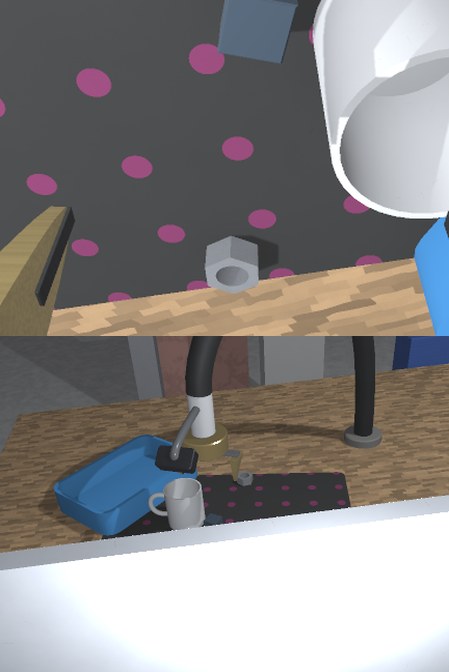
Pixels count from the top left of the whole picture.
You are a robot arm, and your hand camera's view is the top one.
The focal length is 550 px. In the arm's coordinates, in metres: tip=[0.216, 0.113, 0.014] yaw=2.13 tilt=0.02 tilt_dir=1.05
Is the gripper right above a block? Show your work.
Block: pixel (257, 14)
Spot straight below the gripper: (258, 39)
Gap right in the image ≈ 0.000 m
Gap up in the image ≈ 0.012 m
Image right, in the arm's axes = (cos(yaw), sin(yaw)) = (cos(2.13), sin(2.13)) = (-0.531, 0.848)
Image up, in the arm's axes = (-sin(yaw), cos(yaw)) = (-0.848, -0.531)
Move = gap right × image right + gap up × image up = 0.000 × (-0.531, 0.848) + 0.012 × (-0.848, -0.531) = (-0.010, -0.006) m
New position = tip + move = (0.216, 0.113) + (-0.010, -0.006) = (0.206, 0.107) m
Length of the move = √((-0.010)² + (-0.006)²) = 0.012 m
Lined up (within 0.02 m)? 0.012 < 0.02, so yes
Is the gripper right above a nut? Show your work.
Nut: pixel (232, 256)
Spot straight below the gripper: (258, 39)
Gap right in the image ≈ -0.016 m
Gap up in the image ≈ -0.153 m
Image right, in the arm's axes = (cos(yaw), sin(yaw)) = (cos(2.13), sin(2.13)) = (-0.531, 0.848)
Image up, in the arm's axes = (-sin(yaw), cos(yaw)) = (-0.848, -0.531)
Move = gap right × image right + gap up × image up = -0.016 × (-0.531, 0.848) + (-0.153) × (-0.848, -0.531) = (0.138, 0.068) m
New position = tip + move = (0.216, 0.113) + (0.138, 0.068) = (0.354, 0.181) m
Length of the move = √(0.138² + 0.068²) = 0.154 m
Lined up (within 0.02 m)? 0.154 ≥ 0.02, so no
